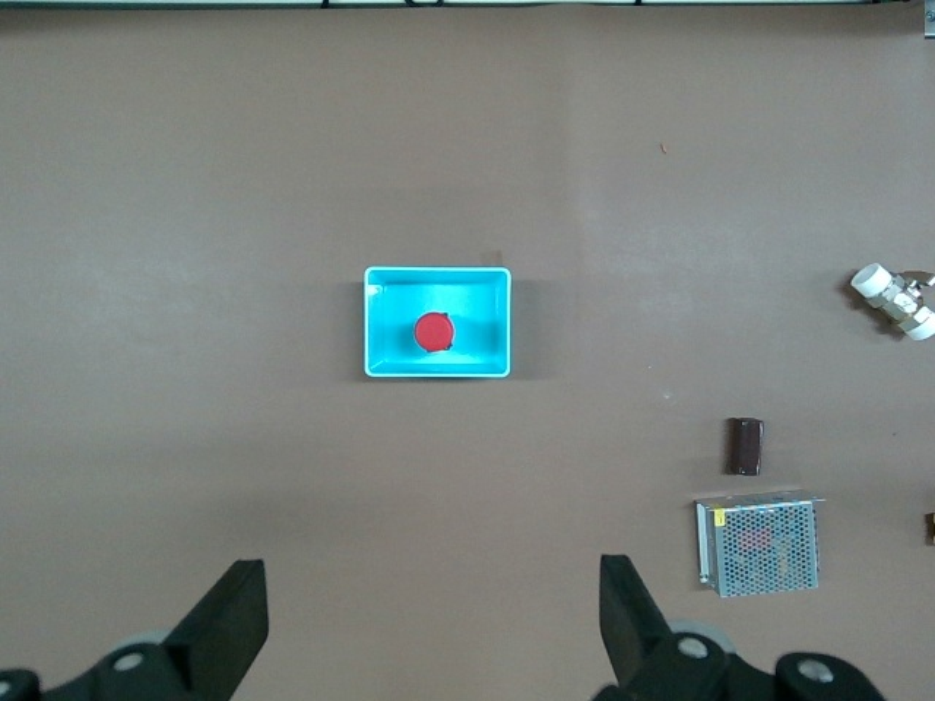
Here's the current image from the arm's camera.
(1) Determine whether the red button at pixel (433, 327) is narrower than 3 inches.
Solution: yes
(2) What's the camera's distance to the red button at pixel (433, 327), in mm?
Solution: 551
